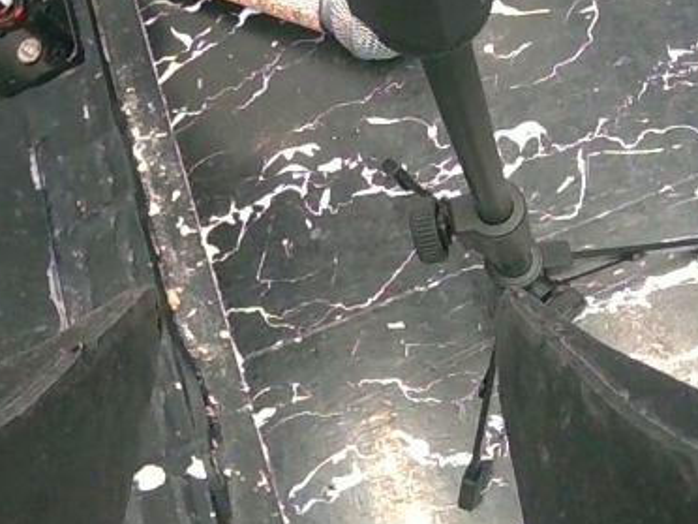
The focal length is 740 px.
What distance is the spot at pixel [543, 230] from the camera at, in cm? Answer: 38.2
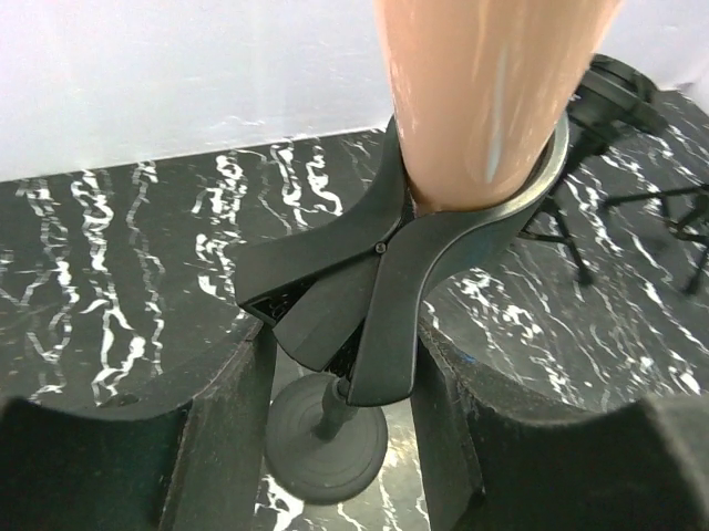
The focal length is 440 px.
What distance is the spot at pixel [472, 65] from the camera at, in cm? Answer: 7.9
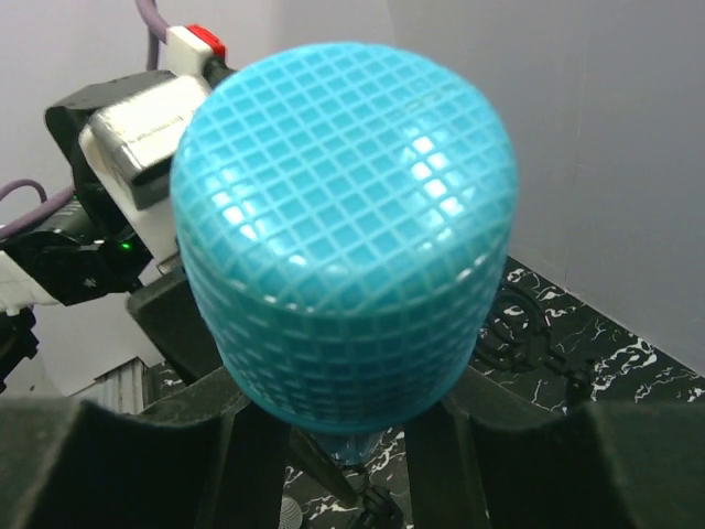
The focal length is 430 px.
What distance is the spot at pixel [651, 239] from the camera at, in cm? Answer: 54.1
